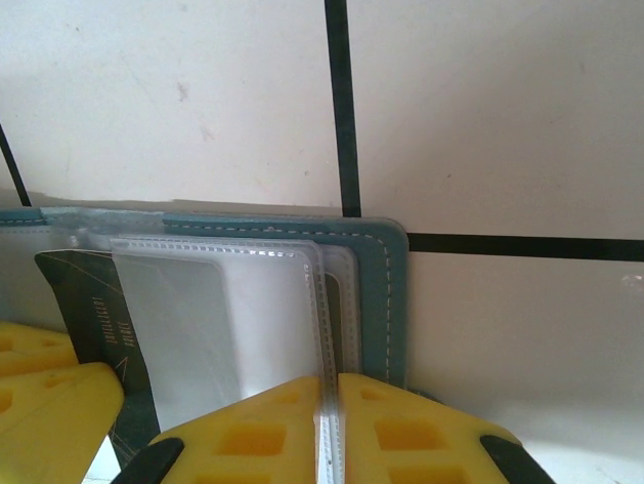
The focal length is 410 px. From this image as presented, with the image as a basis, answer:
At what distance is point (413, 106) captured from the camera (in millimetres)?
71

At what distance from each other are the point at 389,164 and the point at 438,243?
0.02 metres

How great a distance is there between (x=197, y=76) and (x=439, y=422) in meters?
0.08

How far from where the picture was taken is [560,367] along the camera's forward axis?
0.08m

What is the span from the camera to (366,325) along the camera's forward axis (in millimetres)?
87

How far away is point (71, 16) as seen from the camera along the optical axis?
8.9 centimetres

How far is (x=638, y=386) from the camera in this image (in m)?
0.07

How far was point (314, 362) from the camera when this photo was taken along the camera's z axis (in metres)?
0.09

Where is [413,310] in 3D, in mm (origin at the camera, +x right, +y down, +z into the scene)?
(19, 15, 86)

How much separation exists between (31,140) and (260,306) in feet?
0.26

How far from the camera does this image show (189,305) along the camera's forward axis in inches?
3.81

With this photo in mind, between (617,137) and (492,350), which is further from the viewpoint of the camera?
(492,350)

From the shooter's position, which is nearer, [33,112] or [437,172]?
[437,172]

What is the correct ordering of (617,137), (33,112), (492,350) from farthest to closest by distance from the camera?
(33,112) → (492,350) → (617,137)

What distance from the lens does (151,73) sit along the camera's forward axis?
0.09 metres

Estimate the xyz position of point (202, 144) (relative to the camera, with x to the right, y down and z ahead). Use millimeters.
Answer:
(-26, -21, 89)

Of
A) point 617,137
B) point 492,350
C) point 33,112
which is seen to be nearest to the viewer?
point 617,137

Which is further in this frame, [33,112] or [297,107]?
[33,112]

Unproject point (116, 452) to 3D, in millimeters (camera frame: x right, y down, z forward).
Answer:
(-69, 71, 133)

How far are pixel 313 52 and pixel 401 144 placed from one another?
0.90 inches

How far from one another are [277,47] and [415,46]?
0.03 metres

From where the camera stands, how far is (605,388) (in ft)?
0.26
